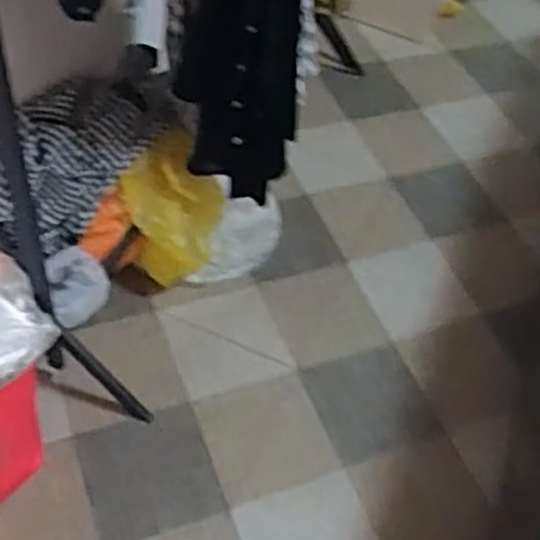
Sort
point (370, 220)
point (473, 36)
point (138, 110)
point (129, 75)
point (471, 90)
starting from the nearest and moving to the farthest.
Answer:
point (138, 110) < point (129, 75) < point (370, 220) < point (471, 90) < point (473, 36)

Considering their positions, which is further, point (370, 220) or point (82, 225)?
point (370, 220)

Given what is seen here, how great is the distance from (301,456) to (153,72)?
0.83 metres

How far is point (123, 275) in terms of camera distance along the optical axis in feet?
5.22

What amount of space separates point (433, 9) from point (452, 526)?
145.5 cm

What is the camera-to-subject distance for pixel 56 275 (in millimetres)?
1376

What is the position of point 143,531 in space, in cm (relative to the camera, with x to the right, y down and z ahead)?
(-20.5, 42.4, 127.6)

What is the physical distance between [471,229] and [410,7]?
2.510ft

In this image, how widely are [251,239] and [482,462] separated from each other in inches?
24.95

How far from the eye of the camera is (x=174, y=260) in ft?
4.96

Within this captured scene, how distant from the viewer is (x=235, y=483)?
135.2 cm

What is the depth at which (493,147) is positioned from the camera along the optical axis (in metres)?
1.83

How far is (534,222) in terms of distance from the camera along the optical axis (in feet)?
5.95

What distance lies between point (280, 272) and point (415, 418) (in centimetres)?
40.9

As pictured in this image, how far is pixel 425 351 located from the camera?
5.094 feet

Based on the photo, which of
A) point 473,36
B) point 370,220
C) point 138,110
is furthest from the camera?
point 473,36

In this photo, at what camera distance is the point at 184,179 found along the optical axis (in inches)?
55.99

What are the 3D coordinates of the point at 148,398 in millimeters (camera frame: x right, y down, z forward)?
(-221, 233, 1424)

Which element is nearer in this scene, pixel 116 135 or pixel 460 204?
pixel 116 135

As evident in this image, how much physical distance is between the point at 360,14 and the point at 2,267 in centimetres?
127.7

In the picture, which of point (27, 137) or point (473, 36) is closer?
point (27, 137)

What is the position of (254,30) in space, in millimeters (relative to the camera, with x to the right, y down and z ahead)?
(-22, -352, 1125)

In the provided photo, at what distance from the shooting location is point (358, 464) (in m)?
1.37
